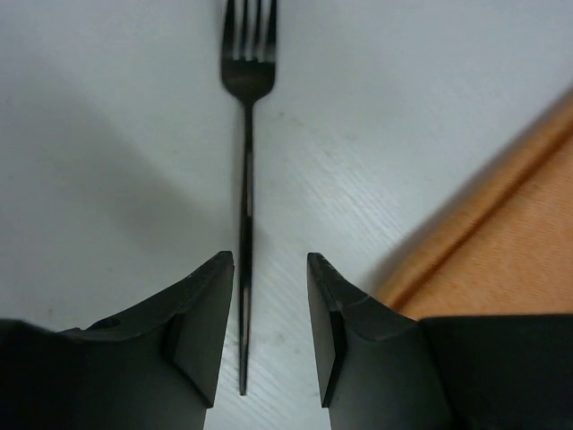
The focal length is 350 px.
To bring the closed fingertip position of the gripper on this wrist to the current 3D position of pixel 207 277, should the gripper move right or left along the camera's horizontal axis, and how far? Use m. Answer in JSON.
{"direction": "left", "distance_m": 0.020}

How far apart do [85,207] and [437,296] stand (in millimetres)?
179

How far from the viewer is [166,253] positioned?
17.2cm

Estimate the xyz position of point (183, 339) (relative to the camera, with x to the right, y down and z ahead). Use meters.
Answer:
(-0.022, 0.025, 0.075)

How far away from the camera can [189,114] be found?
0.16 metres

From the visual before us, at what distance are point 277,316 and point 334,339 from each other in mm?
119

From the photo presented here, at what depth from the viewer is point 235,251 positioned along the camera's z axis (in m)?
0.18

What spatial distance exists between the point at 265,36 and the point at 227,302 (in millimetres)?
121

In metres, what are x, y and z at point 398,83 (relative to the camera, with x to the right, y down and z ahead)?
(0.057, -0.071, 0.182)

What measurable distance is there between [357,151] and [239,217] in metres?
0.07

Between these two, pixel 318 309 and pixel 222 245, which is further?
pixel 222 245

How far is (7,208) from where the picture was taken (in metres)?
0.15

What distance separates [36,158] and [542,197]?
0.821ft

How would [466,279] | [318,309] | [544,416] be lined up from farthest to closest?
[466,279] > [318,309] > [544,416]

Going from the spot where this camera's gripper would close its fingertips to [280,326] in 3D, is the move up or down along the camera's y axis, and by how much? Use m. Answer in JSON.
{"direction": "down", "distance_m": 0.042}

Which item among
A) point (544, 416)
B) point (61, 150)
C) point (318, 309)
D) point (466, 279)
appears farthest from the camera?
point (466, 279)

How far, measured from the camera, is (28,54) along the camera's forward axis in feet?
0.48

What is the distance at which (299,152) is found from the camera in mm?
178

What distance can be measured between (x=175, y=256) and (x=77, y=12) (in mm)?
115

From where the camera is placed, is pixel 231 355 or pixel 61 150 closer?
pixel 61 150

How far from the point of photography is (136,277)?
171 millimetres

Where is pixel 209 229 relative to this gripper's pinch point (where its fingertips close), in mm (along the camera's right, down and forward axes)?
(-34, -11, 25)

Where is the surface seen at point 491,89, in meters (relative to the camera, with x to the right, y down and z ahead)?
(0.113, -0.073, 0.193)

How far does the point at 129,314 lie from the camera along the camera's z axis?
8.1 centimetres

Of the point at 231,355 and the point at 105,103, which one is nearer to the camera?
the point at 105,103

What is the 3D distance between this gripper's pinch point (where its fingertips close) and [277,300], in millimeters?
48

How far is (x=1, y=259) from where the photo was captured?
0.16m
